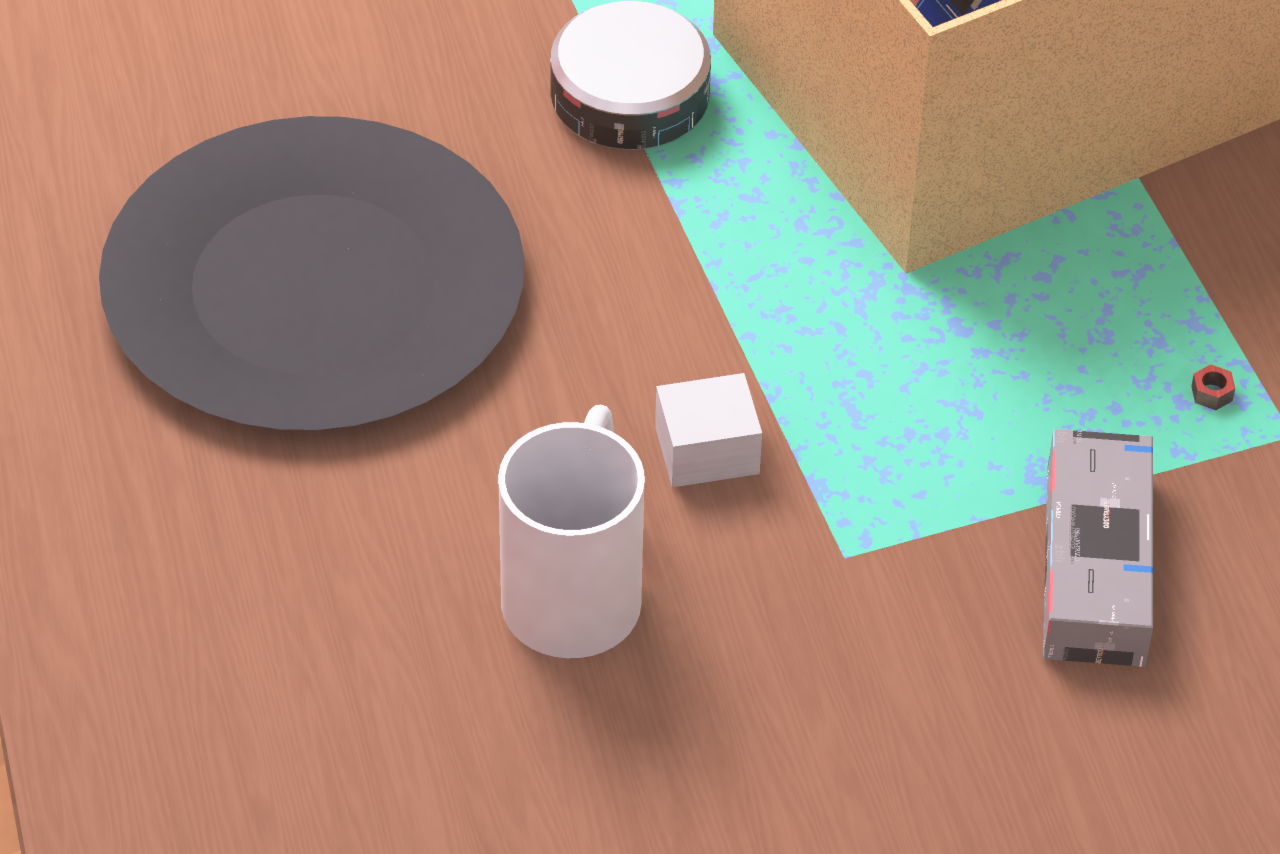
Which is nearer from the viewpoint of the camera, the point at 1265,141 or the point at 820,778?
the point at 820,778

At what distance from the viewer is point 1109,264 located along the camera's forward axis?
200.0cm

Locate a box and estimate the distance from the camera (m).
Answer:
(1099, 548), 1.839 m

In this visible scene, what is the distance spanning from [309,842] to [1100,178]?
0.568m

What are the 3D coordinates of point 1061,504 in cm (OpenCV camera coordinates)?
(20.2, 3.7, 185.6)

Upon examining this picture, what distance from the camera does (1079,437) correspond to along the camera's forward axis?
1.883 meters

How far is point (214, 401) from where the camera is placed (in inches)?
75.30

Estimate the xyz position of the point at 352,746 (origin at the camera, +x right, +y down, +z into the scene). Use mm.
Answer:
(-134, 148, 1798)

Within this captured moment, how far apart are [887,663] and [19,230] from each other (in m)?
0.517

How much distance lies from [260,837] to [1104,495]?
0.436 m

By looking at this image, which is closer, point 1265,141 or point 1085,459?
point 1085,459

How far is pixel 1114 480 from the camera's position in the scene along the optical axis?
6.121 ft

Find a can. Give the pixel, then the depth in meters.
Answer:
(630, 75), 2.034 meters

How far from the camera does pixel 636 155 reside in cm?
204.5

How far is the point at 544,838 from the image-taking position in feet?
5.795

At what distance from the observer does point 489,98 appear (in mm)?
2071

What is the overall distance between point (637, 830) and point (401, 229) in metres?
0.389

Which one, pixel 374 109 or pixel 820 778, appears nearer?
pixel 820 778

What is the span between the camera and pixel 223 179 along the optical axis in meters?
2.014
